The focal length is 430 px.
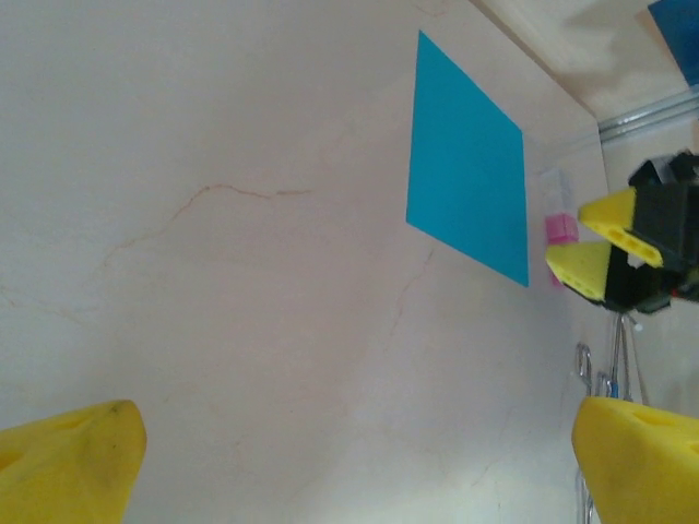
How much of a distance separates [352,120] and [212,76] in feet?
0.346

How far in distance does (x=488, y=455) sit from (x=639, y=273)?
20.5 cm

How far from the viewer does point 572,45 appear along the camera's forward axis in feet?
1.908

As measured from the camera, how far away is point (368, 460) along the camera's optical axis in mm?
263

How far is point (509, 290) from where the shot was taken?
1.387ft

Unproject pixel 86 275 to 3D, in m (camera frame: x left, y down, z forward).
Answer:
(0.110, 0.006, 0.177)

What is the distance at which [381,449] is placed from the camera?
27.3cm

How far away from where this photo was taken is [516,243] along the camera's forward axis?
44.9 cm

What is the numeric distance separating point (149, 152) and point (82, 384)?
107 millimetres

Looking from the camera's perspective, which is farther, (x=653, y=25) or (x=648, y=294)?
(x=653, y=25)

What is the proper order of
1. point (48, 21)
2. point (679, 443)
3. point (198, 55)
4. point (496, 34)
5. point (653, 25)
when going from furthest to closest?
point (653, 25) → point (496, 34) → point (198, 55) → point (48, 21) → point (679, 443)

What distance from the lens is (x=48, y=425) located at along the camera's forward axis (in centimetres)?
7.9

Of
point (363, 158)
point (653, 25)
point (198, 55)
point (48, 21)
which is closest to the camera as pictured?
point (48, 21)

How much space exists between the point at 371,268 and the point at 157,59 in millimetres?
174

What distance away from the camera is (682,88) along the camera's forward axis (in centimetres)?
69.4

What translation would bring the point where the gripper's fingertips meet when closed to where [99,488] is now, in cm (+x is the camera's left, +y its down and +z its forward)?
(4.9, 0.8, -1.4)

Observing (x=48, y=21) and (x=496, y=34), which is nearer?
(x=48, y=21)

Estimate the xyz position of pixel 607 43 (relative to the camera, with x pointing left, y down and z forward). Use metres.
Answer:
(-0.353, -0.299, 0.583)

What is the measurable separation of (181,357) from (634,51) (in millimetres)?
715

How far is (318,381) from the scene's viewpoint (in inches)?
9.76

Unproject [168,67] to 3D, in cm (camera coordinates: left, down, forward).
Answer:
(9.3, -9.9, 21.8)

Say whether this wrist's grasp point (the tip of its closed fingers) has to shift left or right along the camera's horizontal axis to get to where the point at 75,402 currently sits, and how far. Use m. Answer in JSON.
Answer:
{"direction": "left", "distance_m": 0.109}

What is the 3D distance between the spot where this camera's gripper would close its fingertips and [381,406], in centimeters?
19.6

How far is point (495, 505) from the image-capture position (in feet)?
1.135

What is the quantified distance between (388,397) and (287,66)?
225 millimetres

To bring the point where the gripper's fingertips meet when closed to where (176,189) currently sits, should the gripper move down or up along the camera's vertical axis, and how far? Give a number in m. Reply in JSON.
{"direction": "up", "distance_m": 0.070}

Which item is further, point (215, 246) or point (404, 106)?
point (404, 106)
